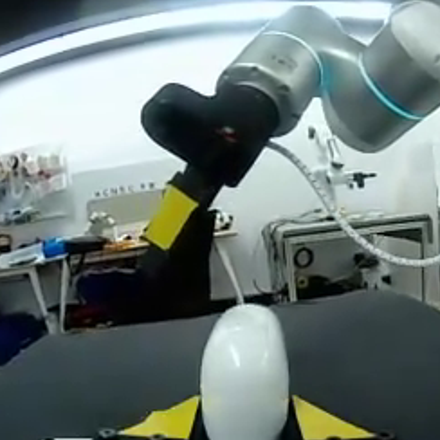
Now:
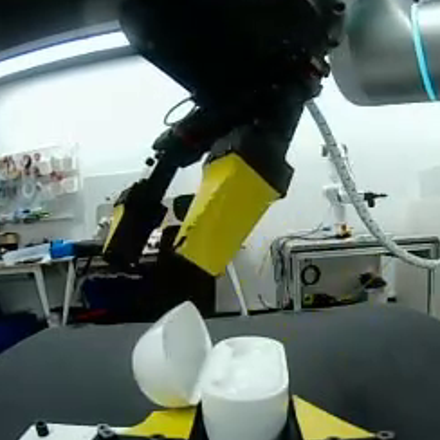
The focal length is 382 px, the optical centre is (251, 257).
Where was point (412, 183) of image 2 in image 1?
[400, 160]
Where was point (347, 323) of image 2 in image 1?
[341, 314]
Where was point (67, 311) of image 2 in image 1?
[64, 308]
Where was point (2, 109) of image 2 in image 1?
out of view
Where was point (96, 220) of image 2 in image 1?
[87, 216]
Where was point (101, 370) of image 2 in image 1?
[103, 376]
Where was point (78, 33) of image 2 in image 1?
[55, 30]
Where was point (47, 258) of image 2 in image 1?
[41, 258]
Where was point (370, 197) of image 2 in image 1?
[360, 178]
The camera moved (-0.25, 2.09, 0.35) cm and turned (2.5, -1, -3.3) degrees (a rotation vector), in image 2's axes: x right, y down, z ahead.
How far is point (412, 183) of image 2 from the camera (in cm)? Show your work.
Match in image 1: (400, 160)
Lens distortion: too large to triangulate
Depth by eye ≈ 304.2 cm
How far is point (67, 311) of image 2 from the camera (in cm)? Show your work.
Match in image 1: (64, 308)
Lens distortion: too large to triangulate
Depth by eye ≈ 252.7 cm
